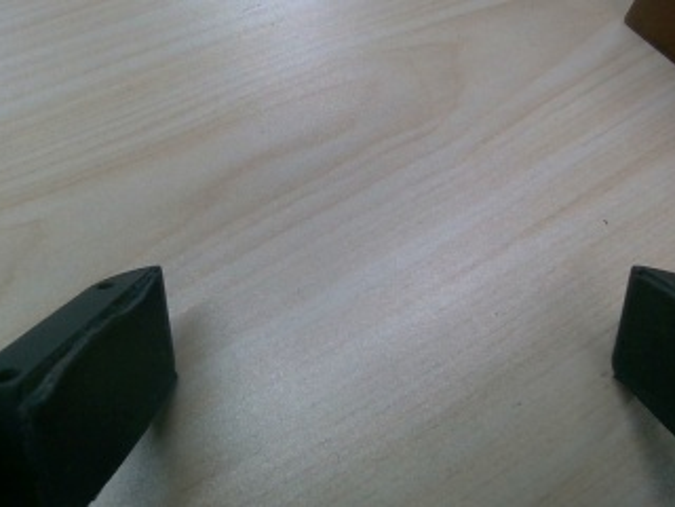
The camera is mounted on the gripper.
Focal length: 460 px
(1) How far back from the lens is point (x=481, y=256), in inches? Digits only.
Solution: 4.3
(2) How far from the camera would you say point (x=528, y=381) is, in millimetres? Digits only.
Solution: 95
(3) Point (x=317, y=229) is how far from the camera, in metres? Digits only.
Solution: 0.112
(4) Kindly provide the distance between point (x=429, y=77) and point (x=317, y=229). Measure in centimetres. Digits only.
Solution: 6.1
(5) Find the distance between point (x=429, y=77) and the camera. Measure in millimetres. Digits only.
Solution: 135
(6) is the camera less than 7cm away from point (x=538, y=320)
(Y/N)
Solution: N
